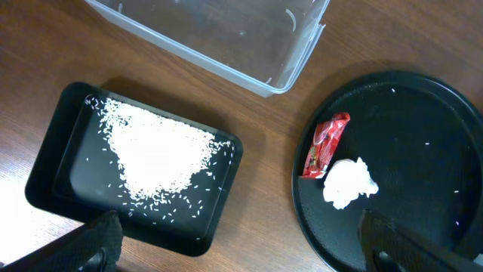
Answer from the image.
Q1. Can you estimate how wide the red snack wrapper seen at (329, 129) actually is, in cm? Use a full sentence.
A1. Side to side, the width of the red snack wrapper seen at (329, 129) is about 3.9 cm.

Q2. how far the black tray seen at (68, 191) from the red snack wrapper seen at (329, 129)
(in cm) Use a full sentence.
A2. A straight line from the black tray seen at (68, 191) to the red snack wrapper seen at (329, 129) would be 40.9 cm long.

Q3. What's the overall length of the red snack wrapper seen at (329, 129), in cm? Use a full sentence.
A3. The object referred to as the red snack wrapper seen at (329, 129) is roughly 10.7 cm long.

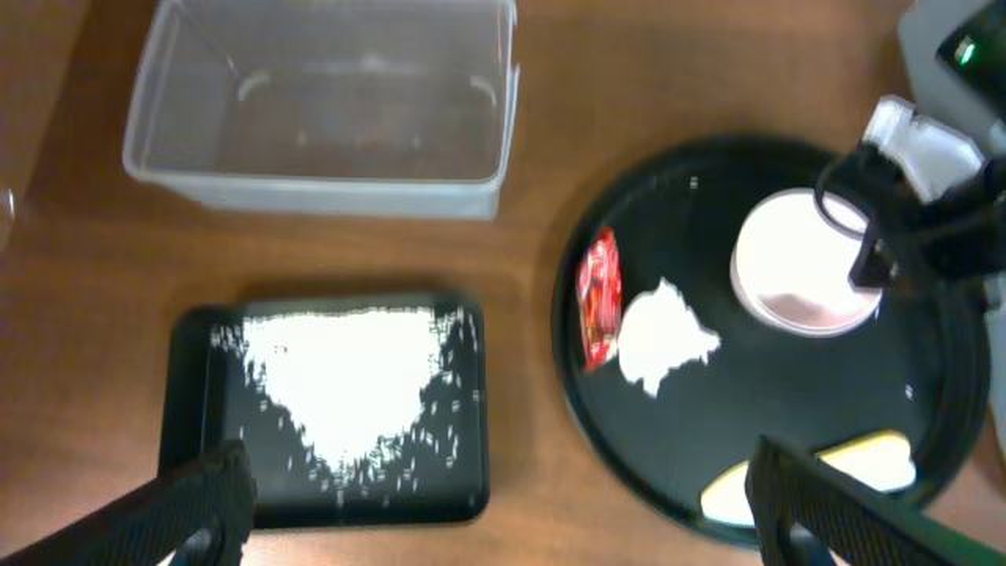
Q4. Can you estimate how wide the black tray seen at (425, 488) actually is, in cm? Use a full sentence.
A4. Side to side, the width of the black tray seen at (425, 488) is about 26.6 cm.

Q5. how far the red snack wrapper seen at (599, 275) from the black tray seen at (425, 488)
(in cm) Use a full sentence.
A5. A straight line from the red snack wrapper seen at (599, 275) to the black tray seen at (425, 488) would be 23.2 cm long.

